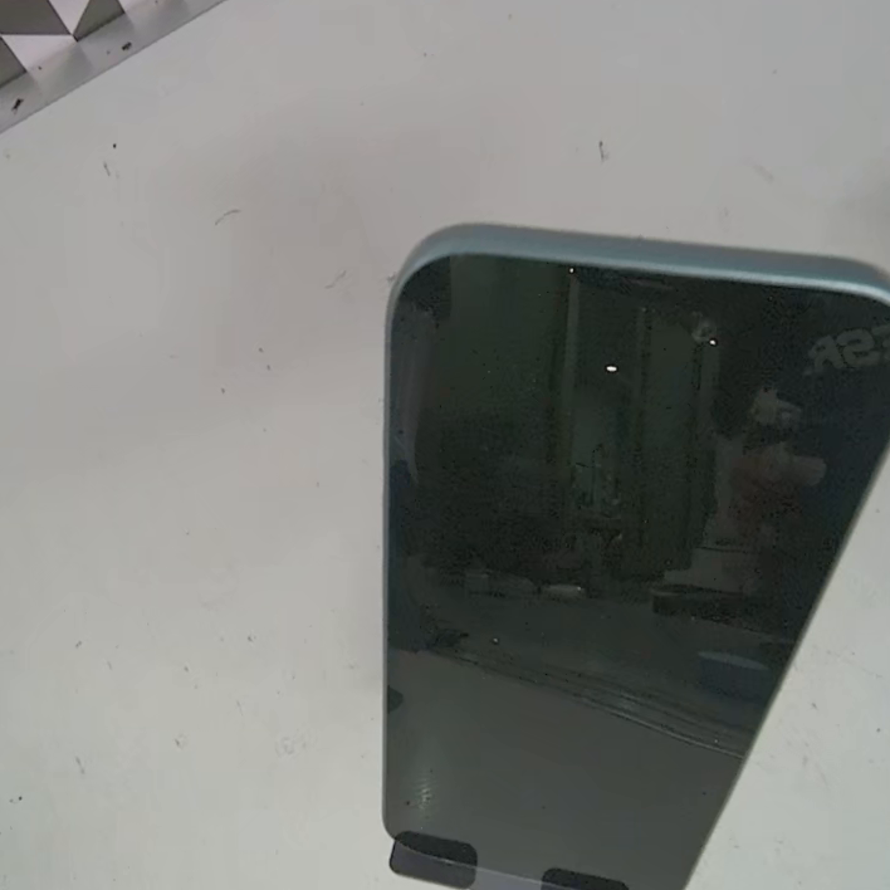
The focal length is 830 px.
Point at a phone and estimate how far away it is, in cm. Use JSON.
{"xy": [644, 401], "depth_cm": 11.6}
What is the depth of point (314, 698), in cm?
27.9
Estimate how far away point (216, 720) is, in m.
0.28
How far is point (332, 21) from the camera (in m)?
0.33
